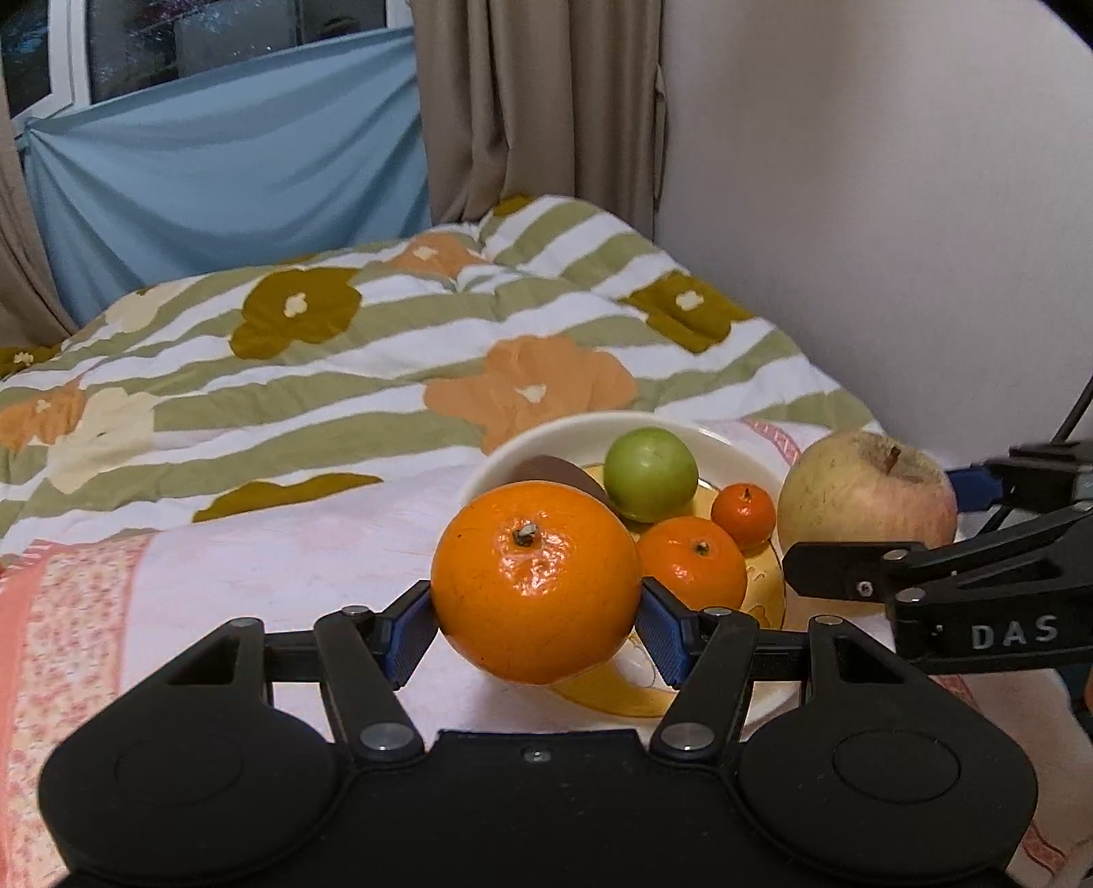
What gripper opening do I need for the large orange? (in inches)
2.3
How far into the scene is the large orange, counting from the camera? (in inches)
4.9
